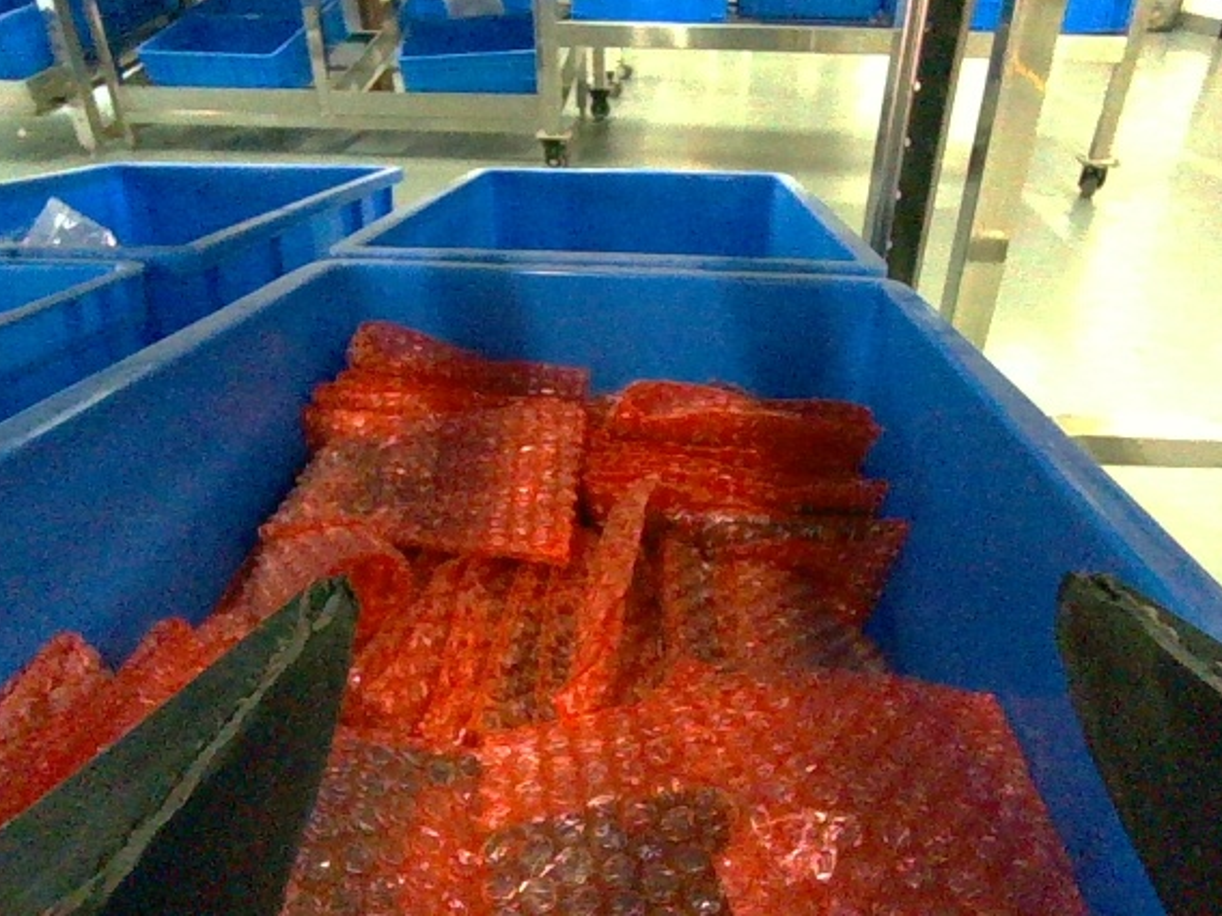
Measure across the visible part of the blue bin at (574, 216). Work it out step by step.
Physical span ≈ 34.5 cm
Edge pixels: (401, 211), (842, 225)
Span in the image = √((842 − 401)² + (225 − 211)²) = 441 px
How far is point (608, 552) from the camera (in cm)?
35.6
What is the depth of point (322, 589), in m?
0.092
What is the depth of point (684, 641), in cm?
33.3
